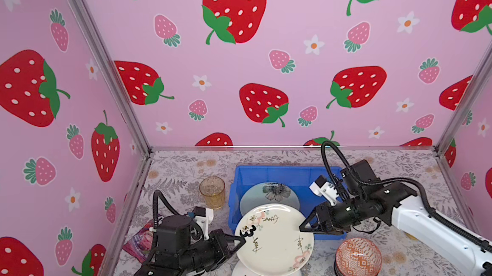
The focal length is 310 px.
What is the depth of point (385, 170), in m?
1.17
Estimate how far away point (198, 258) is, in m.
0.66
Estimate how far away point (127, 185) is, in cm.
117.4
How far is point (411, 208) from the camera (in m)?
0.57
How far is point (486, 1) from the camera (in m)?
0.85
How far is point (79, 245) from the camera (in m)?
0.84
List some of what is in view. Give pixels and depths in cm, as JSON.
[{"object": "amber glass cup", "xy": [213, 193], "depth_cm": 97.7}, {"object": "red patterned bowl", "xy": [358, 259], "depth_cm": 86.1}]
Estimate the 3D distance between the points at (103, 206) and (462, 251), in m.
0.99
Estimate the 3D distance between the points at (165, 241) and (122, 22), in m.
0.69
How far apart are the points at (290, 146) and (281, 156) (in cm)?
7.6
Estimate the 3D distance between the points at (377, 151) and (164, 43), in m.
0.86
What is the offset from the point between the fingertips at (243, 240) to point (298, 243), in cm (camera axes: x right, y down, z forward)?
13.8, 0.7, 0.1
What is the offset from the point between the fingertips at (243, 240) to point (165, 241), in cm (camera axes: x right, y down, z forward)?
-13.2, -3.5, -18.0
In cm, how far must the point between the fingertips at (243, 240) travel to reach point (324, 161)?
28.3
